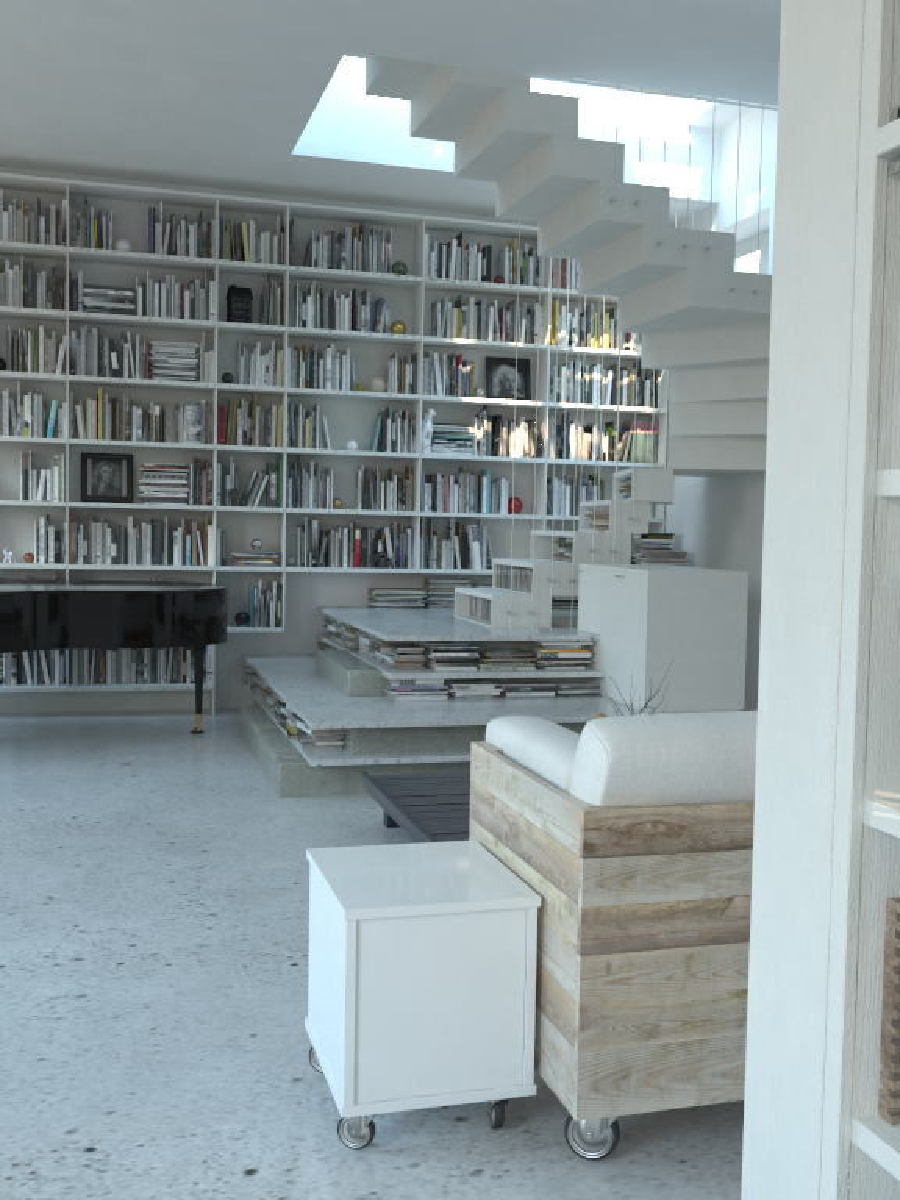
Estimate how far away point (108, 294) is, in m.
8.281
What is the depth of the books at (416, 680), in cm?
684.7
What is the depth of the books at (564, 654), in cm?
721.0
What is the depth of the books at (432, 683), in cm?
686.1
